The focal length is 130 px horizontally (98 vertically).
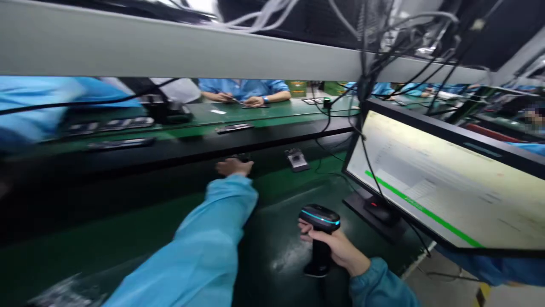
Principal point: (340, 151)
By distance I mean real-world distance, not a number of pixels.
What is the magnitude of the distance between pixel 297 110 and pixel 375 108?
3.467ft

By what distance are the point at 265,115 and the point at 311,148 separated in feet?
1.616

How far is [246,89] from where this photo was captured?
987 millimetres

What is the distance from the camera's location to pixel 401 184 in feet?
0.970

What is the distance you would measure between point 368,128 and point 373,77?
110 mm

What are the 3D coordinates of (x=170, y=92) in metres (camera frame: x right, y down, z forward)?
(-1.236, -0.569, 0.976)

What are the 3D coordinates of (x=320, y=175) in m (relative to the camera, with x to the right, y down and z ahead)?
(-0.073, 0.123, 0.507)

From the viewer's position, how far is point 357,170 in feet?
1.288

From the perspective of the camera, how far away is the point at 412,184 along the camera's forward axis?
273mm

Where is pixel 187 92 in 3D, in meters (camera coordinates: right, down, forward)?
(-1.217, -0.620, 1.063)

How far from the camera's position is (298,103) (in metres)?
1.168

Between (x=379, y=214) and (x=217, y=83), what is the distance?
142.9cm

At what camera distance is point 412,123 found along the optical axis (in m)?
0.201

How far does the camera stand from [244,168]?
442mm

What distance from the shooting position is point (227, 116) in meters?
0.789

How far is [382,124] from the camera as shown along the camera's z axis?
23.8 centimetres
